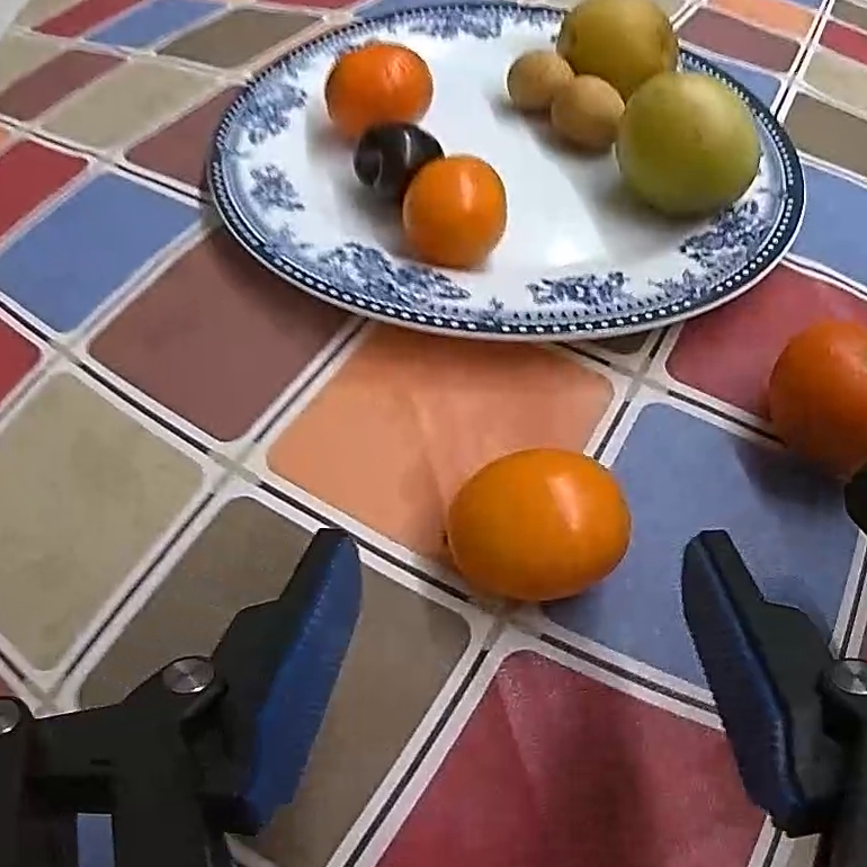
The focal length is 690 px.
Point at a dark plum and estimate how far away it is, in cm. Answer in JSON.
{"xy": [396, 157], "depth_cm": 20.6}
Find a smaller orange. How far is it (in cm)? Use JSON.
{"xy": [536, 525], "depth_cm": 13.1}
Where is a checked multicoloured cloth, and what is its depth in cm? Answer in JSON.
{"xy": [562, 796], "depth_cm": 11.9}
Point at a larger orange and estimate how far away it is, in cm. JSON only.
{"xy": [840, 399], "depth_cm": 15.4}
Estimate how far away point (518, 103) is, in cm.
26.1
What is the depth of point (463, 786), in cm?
11.9
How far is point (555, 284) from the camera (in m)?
0.195
